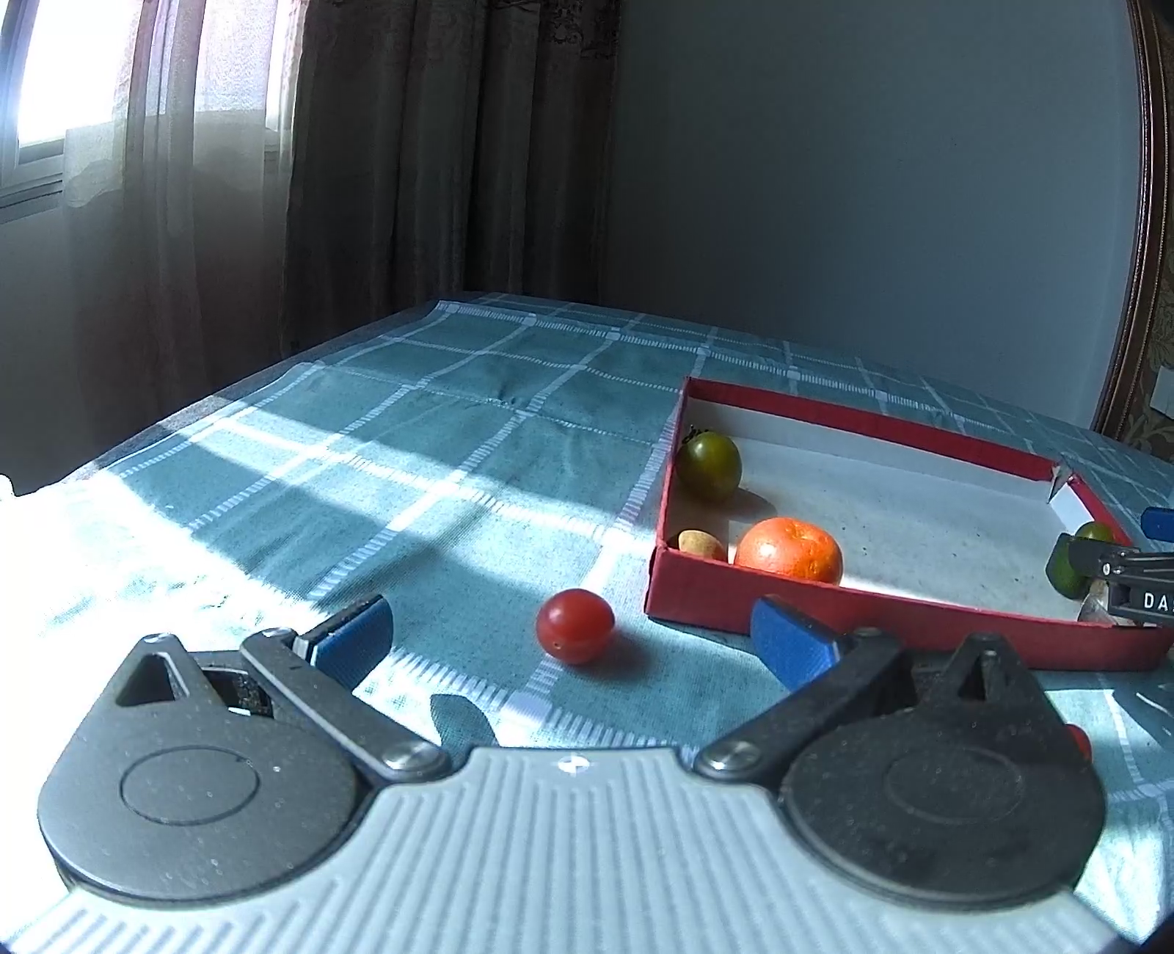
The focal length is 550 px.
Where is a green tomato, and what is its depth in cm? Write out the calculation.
Pixel: (706, 459)
Opposite edges: (676, 454), (740, 477)
Apparent size = √((740 − 676)² + (477 − 454)²) = 68 px
Actual size ≈ 3.4 cm
Depth = focal length × actual size / apparent size = 550 × 3.4 / 68 = 27.5 cm
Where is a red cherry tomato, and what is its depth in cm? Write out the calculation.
Pixel: (577, 621)
Opposite edges: (540, 608), (608, 642)
Apparent size = √((608 − 540)² + (642 − 608)²) = 76 px
Actual size ≈ 2.5 cm
Depth = focal length × actual size / apparent size = 550 × 2.5 / 76 = 18.1 cm
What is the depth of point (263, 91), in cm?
54.5
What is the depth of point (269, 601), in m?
0.18
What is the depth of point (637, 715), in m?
0.16
